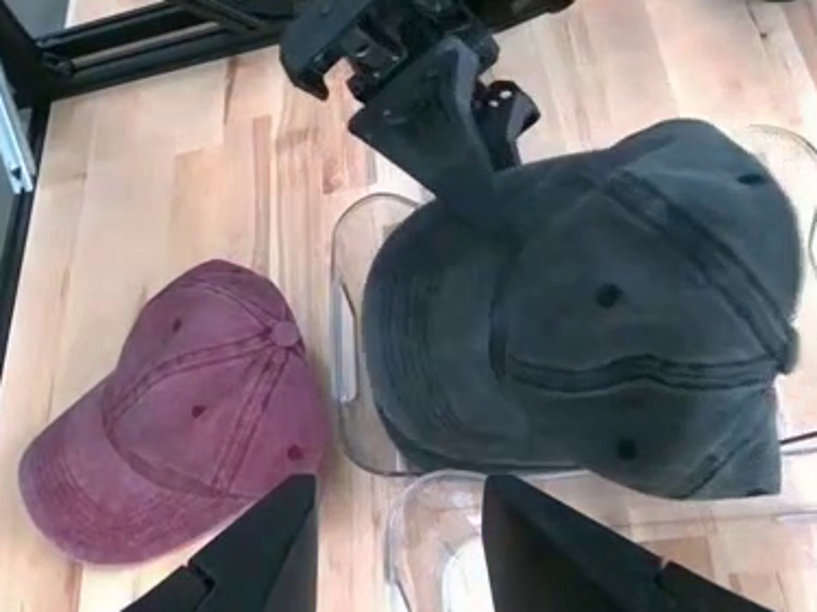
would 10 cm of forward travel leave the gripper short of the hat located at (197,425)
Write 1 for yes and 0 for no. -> 1
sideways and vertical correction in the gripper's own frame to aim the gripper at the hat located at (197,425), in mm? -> left: 98 and down: 116
